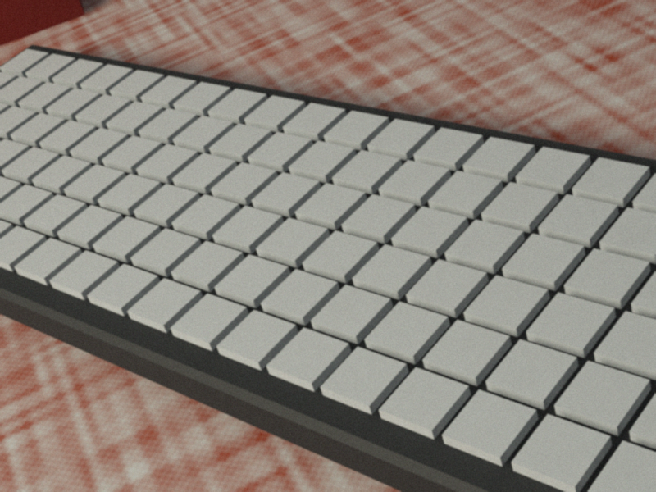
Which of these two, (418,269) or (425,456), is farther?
(418,269)

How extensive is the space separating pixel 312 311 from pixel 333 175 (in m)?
0.068

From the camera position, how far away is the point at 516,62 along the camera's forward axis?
0.430 m

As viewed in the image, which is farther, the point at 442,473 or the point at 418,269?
the point at 418,269

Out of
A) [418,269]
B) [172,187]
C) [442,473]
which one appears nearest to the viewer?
[442,473]

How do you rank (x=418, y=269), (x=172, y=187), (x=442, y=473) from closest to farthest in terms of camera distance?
1. (x=442, y=473)
2. (x=418, y=269)
3. (x=172, y=187)

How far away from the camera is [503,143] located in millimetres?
359

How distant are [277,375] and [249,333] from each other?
0.73 inches

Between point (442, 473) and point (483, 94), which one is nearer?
point (442, 473)

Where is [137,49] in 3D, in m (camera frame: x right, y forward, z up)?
(-0.087, 0.527, 0.090)

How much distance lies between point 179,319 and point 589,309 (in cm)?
11.5

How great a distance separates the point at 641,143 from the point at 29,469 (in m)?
0.212

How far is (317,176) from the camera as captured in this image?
373 mm

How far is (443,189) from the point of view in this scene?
0.347 meters

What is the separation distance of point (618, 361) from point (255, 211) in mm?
134

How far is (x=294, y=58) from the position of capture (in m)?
0.479

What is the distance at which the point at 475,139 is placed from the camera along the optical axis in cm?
36.4

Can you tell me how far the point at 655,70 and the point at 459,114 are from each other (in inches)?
2.72

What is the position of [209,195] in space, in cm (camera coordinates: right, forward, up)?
(-4.0, 38.5, 1.7)

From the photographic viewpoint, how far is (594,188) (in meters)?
0.329

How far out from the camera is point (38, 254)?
1.239 feet

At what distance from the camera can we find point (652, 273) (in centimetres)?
29.9

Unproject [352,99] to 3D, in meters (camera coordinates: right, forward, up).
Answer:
(0.009, 0.440, 0.056)
